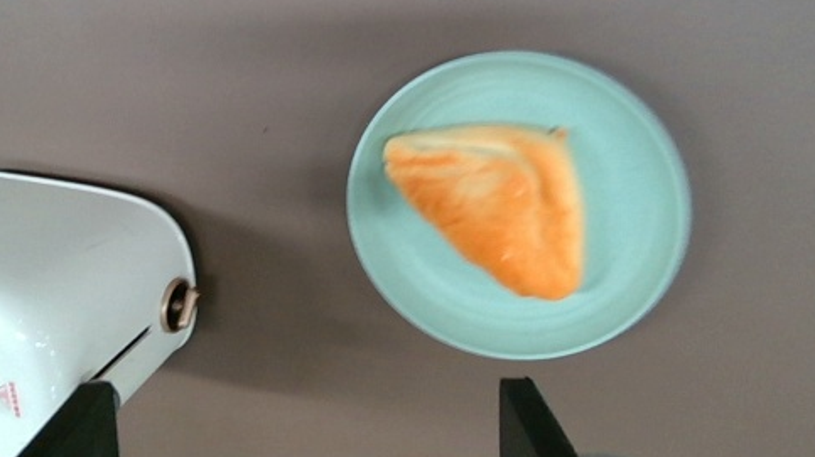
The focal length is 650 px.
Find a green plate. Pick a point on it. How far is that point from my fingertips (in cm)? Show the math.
Where the fingertips would meet: at (314, 375), depth ≈ 15.5 cm
Green plate: at (635, 184), depth ≈ 37.6 cm
Forward = object depth - fingertip depth = 37.6 - 15.5 = 22.1 cm
Right of the fingertips ≈ 17.2 cm
Down from the fingertips ≈ -3.4 cm
Distance = √(forward² + right² + down²) = √(22.1² + 17.2² + (-3.4)²) = 28.2 cm
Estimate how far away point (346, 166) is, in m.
0.435
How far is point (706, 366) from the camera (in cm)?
40.7
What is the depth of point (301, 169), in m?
0.445
